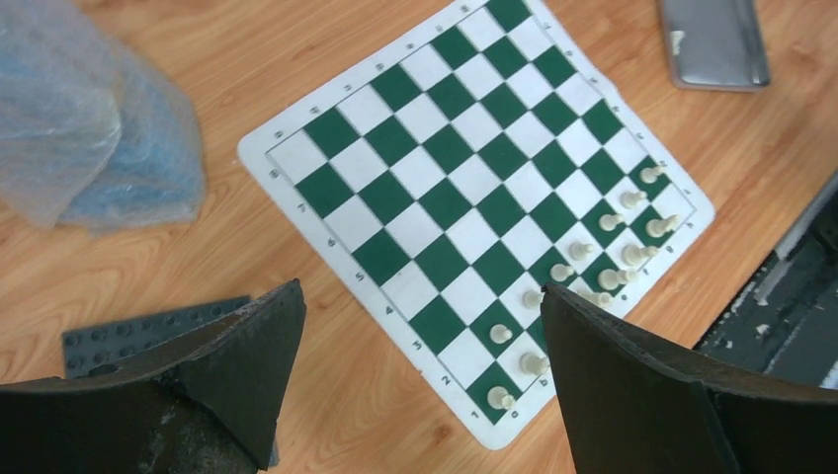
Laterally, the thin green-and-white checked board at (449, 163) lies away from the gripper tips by 0.8 in right.
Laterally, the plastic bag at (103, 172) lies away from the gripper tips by 7.8 in left.
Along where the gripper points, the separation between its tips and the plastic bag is 4.5 in.
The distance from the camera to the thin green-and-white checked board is 15.3 in.
